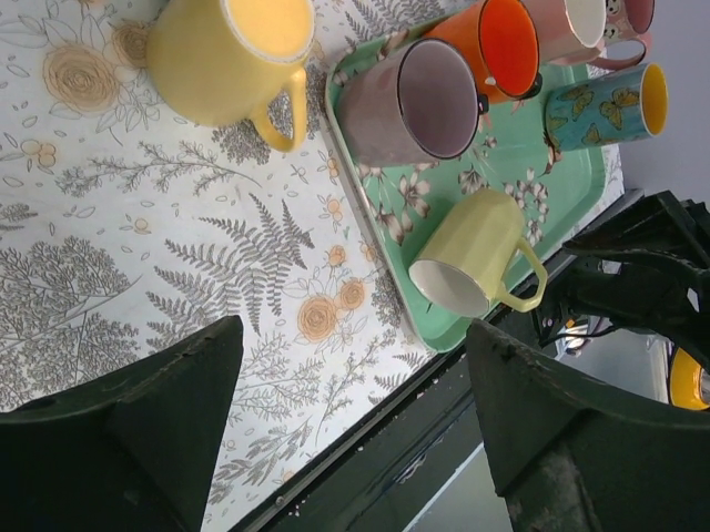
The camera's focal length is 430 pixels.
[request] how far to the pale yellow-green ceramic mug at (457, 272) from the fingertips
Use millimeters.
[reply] About 247 mm.
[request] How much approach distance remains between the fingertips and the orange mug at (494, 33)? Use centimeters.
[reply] Still 34.6 cm.
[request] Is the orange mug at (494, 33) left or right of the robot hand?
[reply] From what I can see, right.
